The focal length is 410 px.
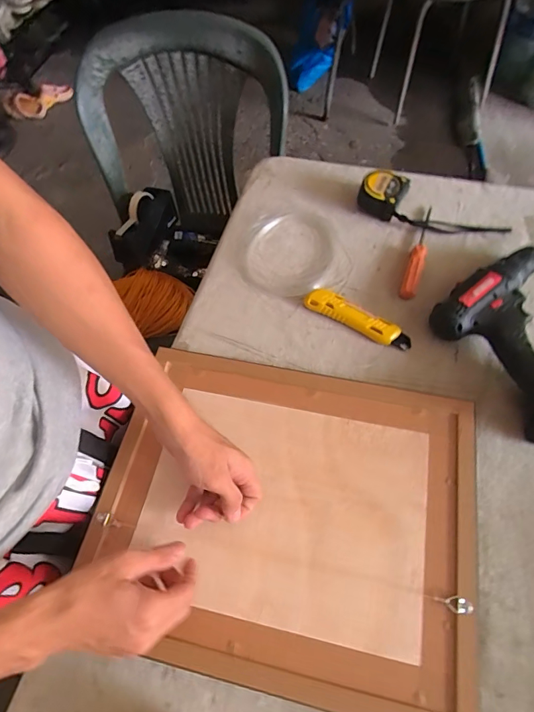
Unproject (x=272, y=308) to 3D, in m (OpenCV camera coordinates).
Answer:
(0.008, -0.066, 0.566)

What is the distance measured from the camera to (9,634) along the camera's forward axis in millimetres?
293

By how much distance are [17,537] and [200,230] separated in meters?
0.960

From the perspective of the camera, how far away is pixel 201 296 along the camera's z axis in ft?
1.922

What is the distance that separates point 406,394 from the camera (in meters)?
0.479

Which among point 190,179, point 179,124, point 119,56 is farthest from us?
point 190,179

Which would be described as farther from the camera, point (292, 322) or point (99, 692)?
point (292, 322)

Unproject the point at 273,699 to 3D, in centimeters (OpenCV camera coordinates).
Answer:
(0.6, 30.8, 36.6)

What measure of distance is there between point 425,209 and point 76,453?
591 mm

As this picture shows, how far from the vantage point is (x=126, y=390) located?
365mm

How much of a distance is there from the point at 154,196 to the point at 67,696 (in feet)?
3.338

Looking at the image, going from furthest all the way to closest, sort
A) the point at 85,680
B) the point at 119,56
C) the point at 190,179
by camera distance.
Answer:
the point at 190,179 → the point at 119,56 → the point at 85,680

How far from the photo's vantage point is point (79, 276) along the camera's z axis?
13.10 inches

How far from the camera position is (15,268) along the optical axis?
317 mm

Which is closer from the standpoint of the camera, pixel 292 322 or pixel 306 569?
pixel 306 569

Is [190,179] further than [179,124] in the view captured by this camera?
Yes

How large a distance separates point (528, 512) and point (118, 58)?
1.072m

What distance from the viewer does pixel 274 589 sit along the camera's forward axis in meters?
0.390

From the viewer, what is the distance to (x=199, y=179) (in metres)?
1.082

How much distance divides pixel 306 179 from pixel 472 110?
1.702m

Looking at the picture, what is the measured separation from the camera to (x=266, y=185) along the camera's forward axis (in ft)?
2.255

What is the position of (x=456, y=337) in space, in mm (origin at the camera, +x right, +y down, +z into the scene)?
(235, -23, 505)

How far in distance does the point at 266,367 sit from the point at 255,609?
25.5cm
